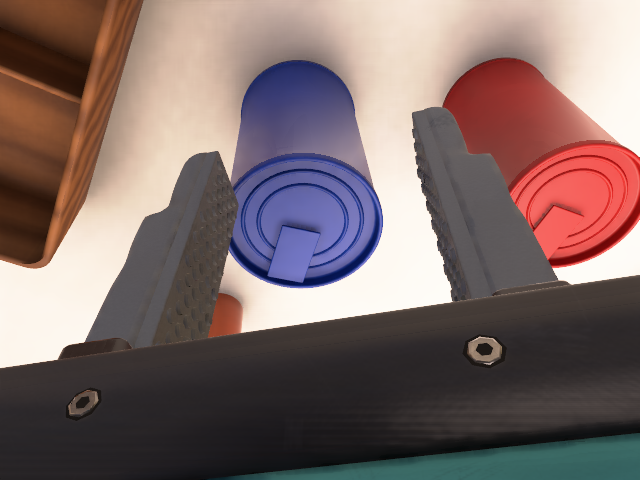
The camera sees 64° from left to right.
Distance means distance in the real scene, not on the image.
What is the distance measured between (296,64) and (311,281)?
103 millimetres

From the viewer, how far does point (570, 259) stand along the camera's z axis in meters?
0.201

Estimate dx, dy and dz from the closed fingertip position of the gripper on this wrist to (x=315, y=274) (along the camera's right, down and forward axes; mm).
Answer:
(-2, 36, 44)

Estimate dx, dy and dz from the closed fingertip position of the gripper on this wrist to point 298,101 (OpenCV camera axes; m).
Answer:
(-0.008, -0.030, 0.047)

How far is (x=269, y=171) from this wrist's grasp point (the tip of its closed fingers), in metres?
0.023

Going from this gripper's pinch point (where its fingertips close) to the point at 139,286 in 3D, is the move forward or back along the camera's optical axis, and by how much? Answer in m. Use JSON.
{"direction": "back", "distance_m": 0.047}

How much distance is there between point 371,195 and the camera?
17.0 centimetres

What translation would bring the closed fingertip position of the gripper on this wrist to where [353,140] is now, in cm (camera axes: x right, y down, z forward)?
(1.2, -1.4, 3.9)

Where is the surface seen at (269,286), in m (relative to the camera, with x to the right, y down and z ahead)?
(-0.031, 0.029, 0.319)

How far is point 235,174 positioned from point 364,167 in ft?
0.148

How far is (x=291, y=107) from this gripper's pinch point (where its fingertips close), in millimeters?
52

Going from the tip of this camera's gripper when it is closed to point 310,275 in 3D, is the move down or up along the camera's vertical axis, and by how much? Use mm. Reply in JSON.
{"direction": "down", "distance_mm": 37}

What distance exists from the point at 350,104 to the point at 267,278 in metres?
0.091

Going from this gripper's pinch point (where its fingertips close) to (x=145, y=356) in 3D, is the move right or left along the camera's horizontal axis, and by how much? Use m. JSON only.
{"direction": "left", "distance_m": 0.024}

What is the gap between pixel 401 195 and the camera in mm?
283

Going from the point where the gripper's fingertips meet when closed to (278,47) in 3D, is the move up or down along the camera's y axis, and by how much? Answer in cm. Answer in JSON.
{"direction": "up", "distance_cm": 6.4}

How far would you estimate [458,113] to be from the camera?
0.234m

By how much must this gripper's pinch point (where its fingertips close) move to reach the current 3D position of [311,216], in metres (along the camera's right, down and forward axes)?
(-0.003, 0.015, 0.027)

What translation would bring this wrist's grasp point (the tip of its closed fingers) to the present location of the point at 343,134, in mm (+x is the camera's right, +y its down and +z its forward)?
(9, -15, 35)

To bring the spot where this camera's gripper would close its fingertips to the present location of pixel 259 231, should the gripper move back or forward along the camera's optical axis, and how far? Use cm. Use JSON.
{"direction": "forward", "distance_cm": 2.9}
